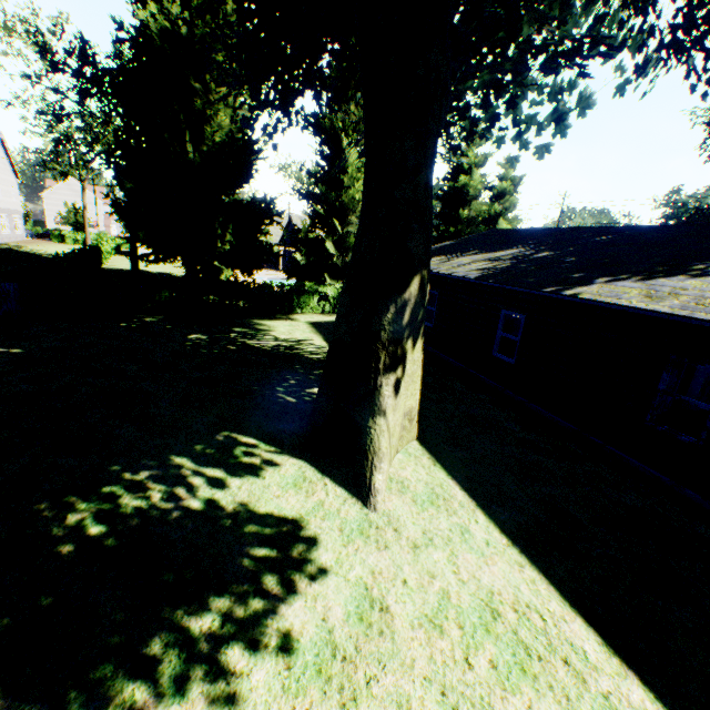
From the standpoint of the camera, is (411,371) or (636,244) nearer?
(411,371)

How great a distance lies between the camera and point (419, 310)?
683 cm

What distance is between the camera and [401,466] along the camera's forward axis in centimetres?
720

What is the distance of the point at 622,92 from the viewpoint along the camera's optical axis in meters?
11.1

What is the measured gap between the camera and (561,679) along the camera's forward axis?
3752 millimetres

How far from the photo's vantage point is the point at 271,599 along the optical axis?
4273mm

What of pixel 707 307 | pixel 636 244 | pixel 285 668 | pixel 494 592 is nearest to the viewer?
pixel 285 668

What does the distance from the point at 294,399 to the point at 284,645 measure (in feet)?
20.6

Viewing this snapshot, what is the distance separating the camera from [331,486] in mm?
6391

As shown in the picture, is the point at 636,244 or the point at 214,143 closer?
the point at 636,244

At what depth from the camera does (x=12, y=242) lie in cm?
3934

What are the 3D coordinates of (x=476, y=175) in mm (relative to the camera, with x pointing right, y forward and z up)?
(8918, 26062, 13153)

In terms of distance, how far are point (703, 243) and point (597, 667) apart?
1047 centimetres

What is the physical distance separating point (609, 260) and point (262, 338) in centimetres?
1247

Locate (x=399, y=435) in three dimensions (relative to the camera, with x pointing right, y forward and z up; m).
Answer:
(0.94, 7.46, -1.69)

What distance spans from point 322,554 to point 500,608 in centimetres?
238

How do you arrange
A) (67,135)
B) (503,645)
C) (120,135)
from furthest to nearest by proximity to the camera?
(67,135) → (120,135) → (503,645)

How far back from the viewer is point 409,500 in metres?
6.23

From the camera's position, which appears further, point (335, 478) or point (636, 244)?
point (636, 244)

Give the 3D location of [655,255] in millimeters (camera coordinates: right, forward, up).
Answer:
(7793, 9219, 2578)

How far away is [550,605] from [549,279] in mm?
7600

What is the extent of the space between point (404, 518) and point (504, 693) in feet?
8.02

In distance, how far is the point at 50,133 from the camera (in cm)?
4944
